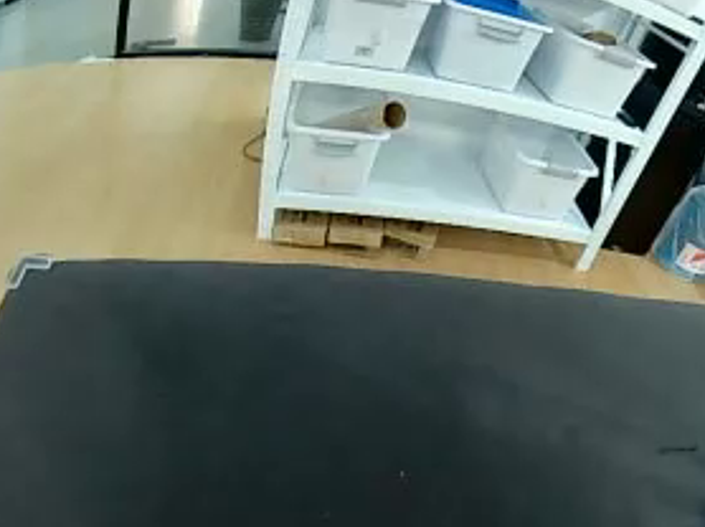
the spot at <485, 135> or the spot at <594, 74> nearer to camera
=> The spot at <594, 74>.
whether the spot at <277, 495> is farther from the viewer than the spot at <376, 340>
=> No.
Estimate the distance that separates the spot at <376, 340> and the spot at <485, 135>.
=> About 1.6 meters.
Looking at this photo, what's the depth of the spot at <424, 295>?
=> About 0.4 meters.
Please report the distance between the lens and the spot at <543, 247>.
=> About 1.9 meters.
